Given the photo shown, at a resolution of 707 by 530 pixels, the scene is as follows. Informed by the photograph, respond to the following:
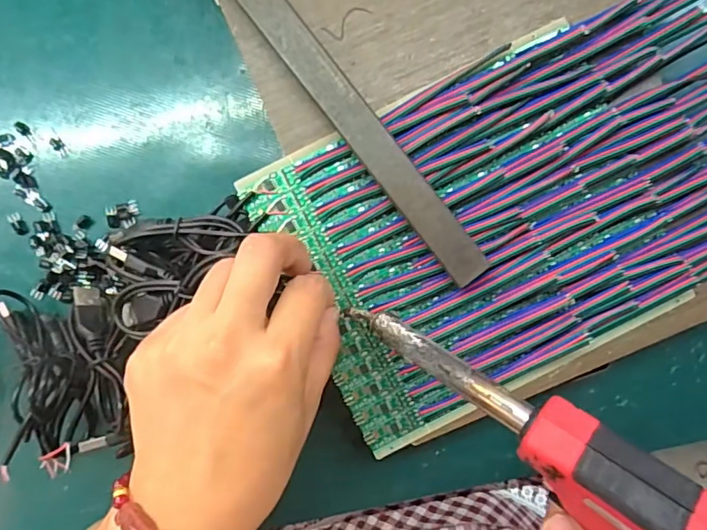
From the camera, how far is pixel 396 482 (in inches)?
12.25

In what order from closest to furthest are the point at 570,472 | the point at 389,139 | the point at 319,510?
the point at 570,472, the point at 389,139, the point at 319,510

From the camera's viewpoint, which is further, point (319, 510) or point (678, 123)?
point (319, 510)

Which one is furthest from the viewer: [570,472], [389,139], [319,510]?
[319,510]

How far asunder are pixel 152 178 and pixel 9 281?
100 mm

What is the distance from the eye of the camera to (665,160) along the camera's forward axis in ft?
0.873

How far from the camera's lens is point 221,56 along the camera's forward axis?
320 millimetres

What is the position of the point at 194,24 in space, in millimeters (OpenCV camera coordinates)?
(-89, -136, 320)

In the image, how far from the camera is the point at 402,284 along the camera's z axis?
0.280 meters

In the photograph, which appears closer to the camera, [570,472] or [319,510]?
[570,472]

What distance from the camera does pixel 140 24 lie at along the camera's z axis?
0.319 m

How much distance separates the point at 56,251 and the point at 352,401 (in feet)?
0.624

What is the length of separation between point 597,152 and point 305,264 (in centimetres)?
16.2

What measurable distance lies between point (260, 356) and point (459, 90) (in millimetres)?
168

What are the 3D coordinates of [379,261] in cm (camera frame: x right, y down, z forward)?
(1.5, -0.2, 28.2)

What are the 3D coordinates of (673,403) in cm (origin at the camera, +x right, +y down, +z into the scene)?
(20.1, 8.7, 30.7)

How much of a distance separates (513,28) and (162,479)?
27.3 cm

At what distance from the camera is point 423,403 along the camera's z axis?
27.8cm

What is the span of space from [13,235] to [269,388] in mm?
208

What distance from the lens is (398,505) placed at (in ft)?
1.170

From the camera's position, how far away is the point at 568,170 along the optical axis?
26.8cm

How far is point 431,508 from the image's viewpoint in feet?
1.144

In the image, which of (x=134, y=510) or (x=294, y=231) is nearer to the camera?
(x=134, y=510)
